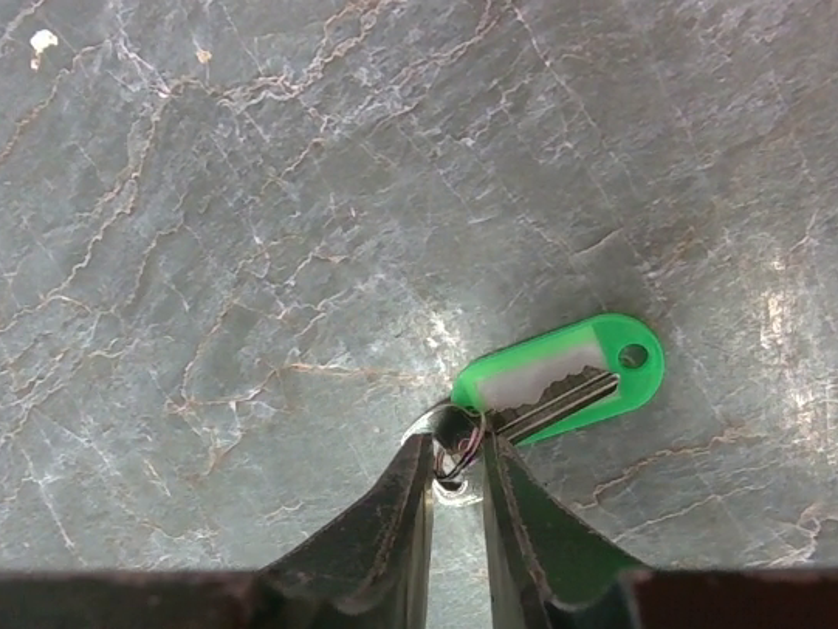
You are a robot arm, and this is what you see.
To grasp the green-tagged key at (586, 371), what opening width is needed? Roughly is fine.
~0.02 m.
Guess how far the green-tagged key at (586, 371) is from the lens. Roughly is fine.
~0.14 m.
